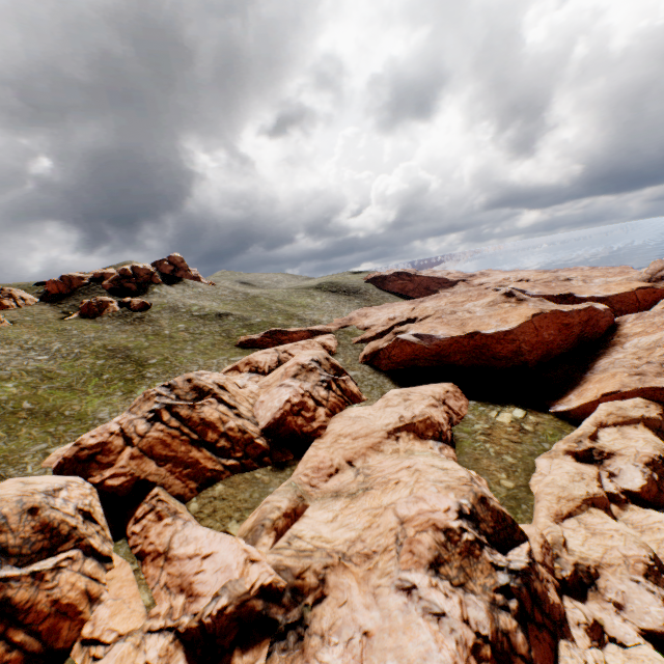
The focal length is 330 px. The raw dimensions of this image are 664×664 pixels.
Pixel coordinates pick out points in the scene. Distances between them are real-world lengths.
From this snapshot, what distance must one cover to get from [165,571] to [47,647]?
19.7 feet

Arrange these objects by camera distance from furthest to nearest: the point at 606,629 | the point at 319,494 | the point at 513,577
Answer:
the point at 319,494
the point at 606,629
the point at 513,577

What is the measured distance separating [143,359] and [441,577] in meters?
48.1

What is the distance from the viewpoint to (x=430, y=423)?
33.9 meters

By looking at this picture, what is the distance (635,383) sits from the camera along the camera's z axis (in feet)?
119

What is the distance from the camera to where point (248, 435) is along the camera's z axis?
107 feet

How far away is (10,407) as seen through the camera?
36.4m

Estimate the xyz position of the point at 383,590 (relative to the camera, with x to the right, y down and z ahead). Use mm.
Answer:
(2835, 14290, 18328)

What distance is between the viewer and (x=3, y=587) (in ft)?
55.6

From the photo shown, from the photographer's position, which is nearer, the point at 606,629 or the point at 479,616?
the point at 479,616

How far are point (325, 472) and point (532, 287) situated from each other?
215 ft

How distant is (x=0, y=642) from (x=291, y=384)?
26674 mm

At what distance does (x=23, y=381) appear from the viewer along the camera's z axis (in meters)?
41.3

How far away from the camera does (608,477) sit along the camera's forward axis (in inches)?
1157

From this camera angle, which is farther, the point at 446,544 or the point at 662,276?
the point at 662,276

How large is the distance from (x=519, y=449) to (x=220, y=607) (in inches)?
1212

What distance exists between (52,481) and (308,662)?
805 inches

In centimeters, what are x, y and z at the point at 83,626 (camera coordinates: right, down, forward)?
(-1413, 1672, 1888)

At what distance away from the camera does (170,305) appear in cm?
7006

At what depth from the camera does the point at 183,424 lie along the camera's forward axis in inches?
1211

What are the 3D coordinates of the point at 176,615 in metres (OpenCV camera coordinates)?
(-8.99, 16.45, 19.25)

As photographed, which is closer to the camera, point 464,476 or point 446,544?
point 446,544

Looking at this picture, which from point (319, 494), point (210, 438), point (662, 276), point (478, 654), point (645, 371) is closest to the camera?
point (478, 654)
